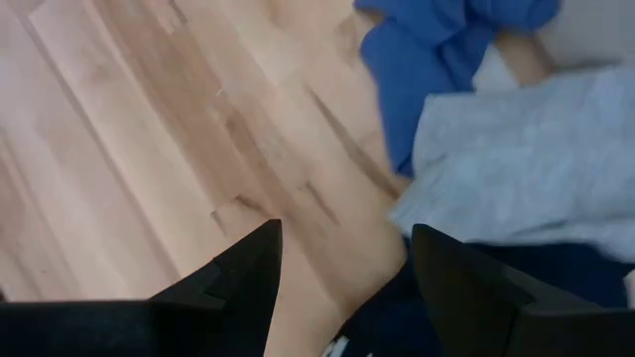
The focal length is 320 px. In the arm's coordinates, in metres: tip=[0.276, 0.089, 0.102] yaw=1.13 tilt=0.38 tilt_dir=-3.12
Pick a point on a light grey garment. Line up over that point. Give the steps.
Light grey garment: pixel (523, 155)
Spot straight below the gripper: (363, 206)
Offset right in the image ~ 0.074 m
Offset up in the image ~ 0.030 m
Image right, in the arm's axes = (cos(yaw), sin(yaw)) = (cos(1.13), sin(1.13)) = (0.427, 0.904)
Image up, in the arm's axes = (-sin(yaw), cos(yaw)) = (-0.904, 0.427)
Move = offset right * image right + offset up * image up = 0.074 * (0.427, 0.904) + 0.030 * (-0.904, 0.427) = (0.004, 0.080) m
Goal = tip + move = (0.276, 0.089) + (0.004, 0.080) = (0.280, 0.169) m
Distance to move = sqrt(0.004**2 + 0.080**2) = 0.080 m
Already lined up (within 0.02 m)? 0.080 >= 0.02, so no
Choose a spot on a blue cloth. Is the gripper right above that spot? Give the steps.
Blue cloth: pixel (422, 50)
Spot straight below the gripper: (363, 206)
Offset right in the image ~ 0.033 m
Offset up in the image ~ 0.092 m
Image right, in the arm's axes = (cos(yaw), sin(yaw)) = (cos(1.13), sin(1.13)) = (0.427, 0.904)
Image up, in the arm's axes = (-sin(yaw), cos(yaw)) = (-0.904, 0.427)
Move = offset right * image right + offset up * image up = 0.033 * (0.427, 0.904) + 0.092 * (-0.904, 0.427) = (-0.069, 0.069) m
Goal = tip + move = (0.276, 0.089) + (-0.069, 0.069) = (0.207, 0.158) m
Distance to move = sqrt((-0.069)**2 + 0.069**2) = 0.098 m
Lined up (within 0.02 m)? 0.098 >= 0.02, so no
